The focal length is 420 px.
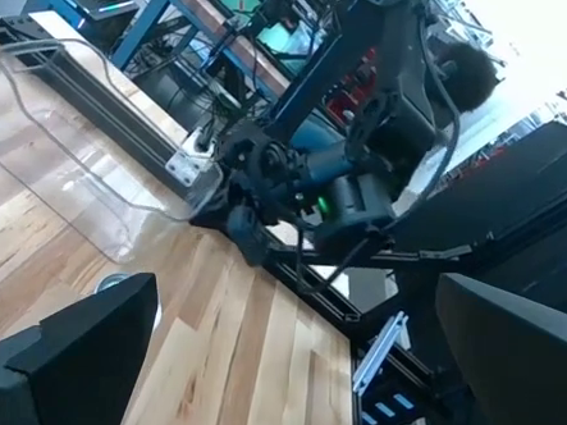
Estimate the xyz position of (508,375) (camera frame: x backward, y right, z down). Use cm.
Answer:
(-8.2, 4.4, 3.2)

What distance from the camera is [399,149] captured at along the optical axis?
1.289 ft

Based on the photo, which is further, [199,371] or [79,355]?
[199,371]

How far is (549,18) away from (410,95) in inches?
193.85

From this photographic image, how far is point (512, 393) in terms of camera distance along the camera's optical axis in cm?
8.1

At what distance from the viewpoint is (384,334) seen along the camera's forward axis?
2.283ft

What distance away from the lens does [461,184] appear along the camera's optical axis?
3.489 metres

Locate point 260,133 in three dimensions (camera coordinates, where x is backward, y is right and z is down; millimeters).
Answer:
(-425, -24, -80)

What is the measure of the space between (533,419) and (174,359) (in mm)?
430

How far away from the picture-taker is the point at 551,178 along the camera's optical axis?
2892 millimetres

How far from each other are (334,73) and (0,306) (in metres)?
0.466

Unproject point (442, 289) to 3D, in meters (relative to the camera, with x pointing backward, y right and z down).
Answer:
(-0.108, 0.041, 0.020)

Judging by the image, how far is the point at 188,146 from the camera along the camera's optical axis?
0.714m

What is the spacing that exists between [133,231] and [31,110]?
206mm

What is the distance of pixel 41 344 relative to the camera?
6.4 centimetres

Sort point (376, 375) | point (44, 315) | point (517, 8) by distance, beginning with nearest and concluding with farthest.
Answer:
point (44, 315) < point (376, 375) < point (517, 8)

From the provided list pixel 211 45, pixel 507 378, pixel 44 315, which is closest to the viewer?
pixel 507 378

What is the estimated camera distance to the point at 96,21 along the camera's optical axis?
153.2 centimetres

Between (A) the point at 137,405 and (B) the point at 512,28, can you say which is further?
(B) the point at 512,28

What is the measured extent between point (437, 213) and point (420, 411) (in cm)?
281.7

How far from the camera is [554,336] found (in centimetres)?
7.2

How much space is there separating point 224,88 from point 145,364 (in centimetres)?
247.0
